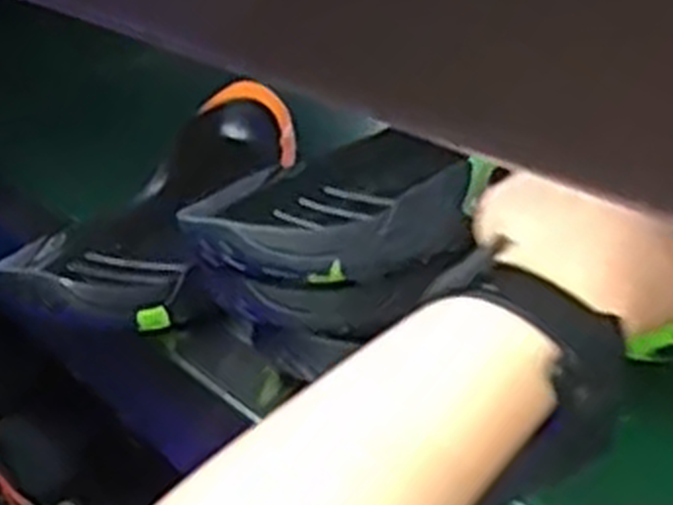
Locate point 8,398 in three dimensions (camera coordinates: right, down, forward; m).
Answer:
(-0.304, 0.136, 1.001)

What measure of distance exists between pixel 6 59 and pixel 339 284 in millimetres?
919

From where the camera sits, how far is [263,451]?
324 mm

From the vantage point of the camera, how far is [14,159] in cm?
130.9

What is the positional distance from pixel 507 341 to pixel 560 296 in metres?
0.032

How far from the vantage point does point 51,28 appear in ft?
4.140

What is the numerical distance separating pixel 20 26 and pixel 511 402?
1.054 meters

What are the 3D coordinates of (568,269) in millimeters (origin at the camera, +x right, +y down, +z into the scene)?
(74, 5, 378)

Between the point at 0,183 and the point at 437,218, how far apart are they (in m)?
0.953

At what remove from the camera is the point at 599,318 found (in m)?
0.366

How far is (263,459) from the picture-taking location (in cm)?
32.1

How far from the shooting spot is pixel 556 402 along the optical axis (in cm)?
35.4

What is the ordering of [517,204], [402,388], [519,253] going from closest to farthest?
[402,388] → [519,253] → [517,204]

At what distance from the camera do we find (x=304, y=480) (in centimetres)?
31.5

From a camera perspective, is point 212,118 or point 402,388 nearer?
point 402,388

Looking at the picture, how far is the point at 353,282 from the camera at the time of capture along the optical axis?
1.547ft

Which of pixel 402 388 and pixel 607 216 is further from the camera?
pixel 607 216

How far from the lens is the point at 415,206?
476mm

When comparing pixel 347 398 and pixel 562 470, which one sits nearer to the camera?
pixel 347 398

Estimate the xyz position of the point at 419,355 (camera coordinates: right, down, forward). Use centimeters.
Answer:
(2.5, 3.2, 35.0)

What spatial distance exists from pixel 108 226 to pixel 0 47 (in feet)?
2.311

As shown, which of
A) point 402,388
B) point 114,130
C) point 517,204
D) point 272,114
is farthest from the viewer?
point 114,130

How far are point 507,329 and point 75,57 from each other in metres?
1.029
